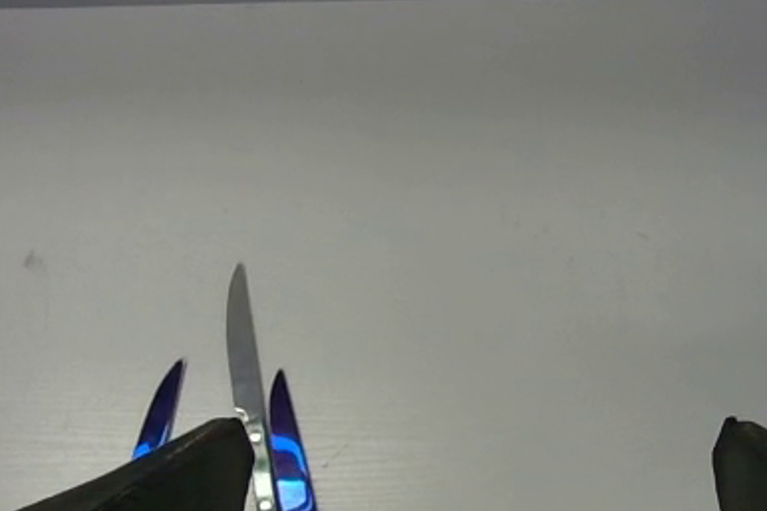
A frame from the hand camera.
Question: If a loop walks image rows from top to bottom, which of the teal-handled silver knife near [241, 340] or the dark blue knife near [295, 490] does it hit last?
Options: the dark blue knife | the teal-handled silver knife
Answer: the dark blue knife

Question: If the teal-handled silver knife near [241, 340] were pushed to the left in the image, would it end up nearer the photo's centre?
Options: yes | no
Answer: no

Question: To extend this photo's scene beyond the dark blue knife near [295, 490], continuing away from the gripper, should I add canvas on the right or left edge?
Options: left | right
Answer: left

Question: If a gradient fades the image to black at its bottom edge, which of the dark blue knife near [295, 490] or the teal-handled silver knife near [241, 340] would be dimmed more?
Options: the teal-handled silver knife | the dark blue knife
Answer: the dark blue knife

